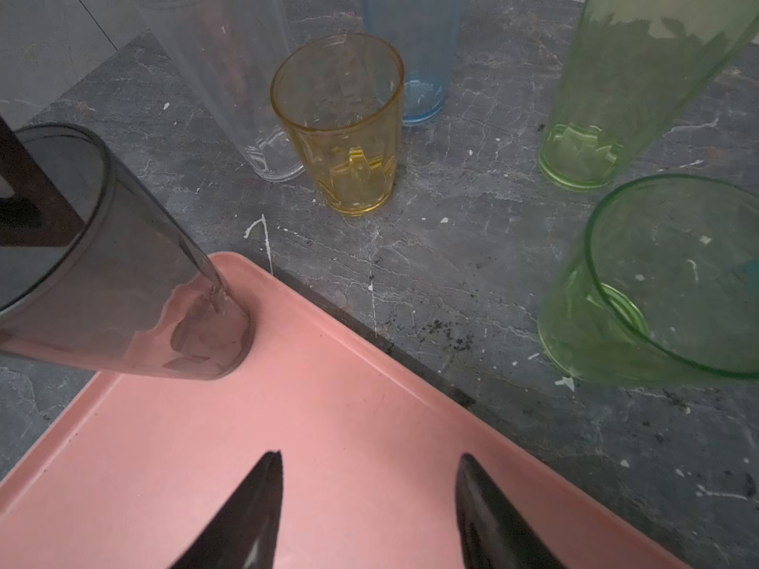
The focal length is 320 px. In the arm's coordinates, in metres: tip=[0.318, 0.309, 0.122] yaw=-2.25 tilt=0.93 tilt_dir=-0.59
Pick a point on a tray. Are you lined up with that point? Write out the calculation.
Tray: at (117, 489)
Where the gripper would land if lowered straight down: (385, 458)
Offset right in the picture ~ -0.172 m
Offset up in the picture ~ -0.016 m
Picture right, in the arm's axes = (cos(yaw), sin(yaw)) = (cos(-2.25), sin(-2.25)) = (-0.628, -0.778)
Picture up, in the arm's axes = (-sin(yaw), cos(yaw)) = (0.778, -0.628)
Move = offset right * picture right + offset up * picture up = -0.172 * (-0.628, -0.778) + (-0.016) * (0.778, -0.628) = (0.096, 0.144) m
Goal = tip + move = (0.318, 0.309) + (0.096, 0.144) = (0.414, 0.453) m
Length of the move = sqrt(0.096**2 + 0.144**2) = 0.173 m
Lined up (within 0.02 m)? 0.173 >= 0.02, so no
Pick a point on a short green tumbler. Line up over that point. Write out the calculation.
Short green tumbler: at (746, 307)
Where the gripper would land if lowered straight down: (385, 458)
Offset right in the picture ~ 0.165 m
Offset up in the picture ~ 0.056 m
Picture right, in the arm's axes = (cos(yaw), sin(yaw)) = (cos(-2.25), sin(-2.25)) = (-0.628, -0.778)
Picture up, in the arm's axes = (-sin(yaw), cos(yaw)) = (0.778, -0.628)
Move = offset right * picture right + offset up * picture up = 0.165 * (-0.628, -0.778) + 0.056 * (0.778, -0.628) = (-0.060, -0.164) m
Goal = tip + move = (0.318, 0.309) + (-0.060, -0.164) = (0.258, 0.145) m
Length of the move = sqrt((-0.060)**2 + (-0.164)**2) = 0.175 m
Already lined up (within 0.02 m)? 0.175 >= 0.02, so no
